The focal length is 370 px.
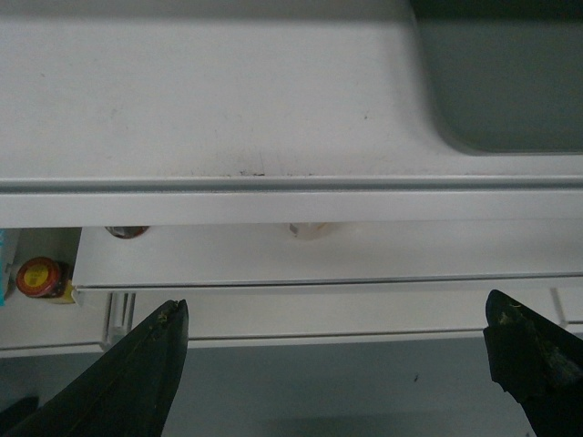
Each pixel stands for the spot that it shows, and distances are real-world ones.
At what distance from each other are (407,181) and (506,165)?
65mm

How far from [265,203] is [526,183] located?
16.6 cm

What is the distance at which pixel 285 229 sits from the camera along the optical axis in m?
0.539

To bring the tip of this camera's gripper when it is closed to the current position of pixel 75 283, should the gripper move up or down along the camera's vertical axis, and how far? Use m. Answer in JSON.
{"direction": "down", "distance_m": 0.056}

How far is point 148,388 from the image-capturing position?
0.079 m

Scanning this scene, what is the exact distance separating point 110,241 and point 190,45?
1.202 ft

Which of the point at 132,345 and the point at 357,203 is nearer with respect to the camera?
the point at 132,345

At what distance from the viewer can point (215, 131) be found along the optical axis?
0.234m

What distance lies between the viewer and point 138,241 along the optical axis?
52.4 centimetres

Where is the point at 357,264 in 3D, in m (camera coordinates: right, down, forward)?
(0.082, 0.055, 0.530)

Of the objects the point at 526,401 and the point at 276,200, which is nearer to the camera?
the point at 526,401

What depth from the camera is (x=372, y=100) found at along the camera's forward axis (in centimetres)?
24.9

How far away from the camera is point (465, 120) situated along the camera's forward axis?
23.8 cm

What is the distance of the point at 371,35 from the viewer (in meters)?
0.266

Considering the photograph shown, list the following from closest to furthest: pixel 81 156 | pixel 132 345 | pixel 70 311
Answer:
1. pixel 132 345
2. pixel 81 156
3. pixel 70 311

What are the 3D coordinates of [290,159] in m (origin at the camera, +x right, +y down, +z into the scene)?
(-0.007, -0.042, 0.231)

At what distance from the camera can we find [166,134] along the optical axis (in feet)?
0.760

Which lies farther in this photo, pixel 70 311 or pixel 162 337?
pixel 70 311

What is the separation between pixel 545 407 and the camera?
0.078 m

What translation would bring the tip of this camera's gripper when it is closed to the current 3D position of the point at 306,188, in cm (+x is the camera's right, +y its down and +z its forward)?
(-0.5, -4.6, 13.1)

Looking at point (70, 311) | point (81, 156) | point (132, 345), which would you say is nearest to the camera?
point (132, 345)

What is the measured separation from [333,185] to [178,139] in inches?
3.97

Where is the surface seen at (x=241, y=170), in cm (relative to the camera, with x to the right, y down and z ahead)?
(-3.6, -3.4, 22.5)

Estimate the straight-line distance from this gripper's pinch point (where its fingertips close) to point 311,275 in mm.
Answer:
426

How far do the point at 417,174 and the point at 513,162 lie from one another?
63 millimetres

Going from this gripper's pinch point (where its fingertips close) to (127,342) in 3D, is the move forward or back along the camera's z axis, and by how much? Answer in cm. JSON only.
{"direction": "back", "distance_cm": 2.2}

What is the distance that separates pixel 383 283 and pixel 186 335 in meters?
0.451
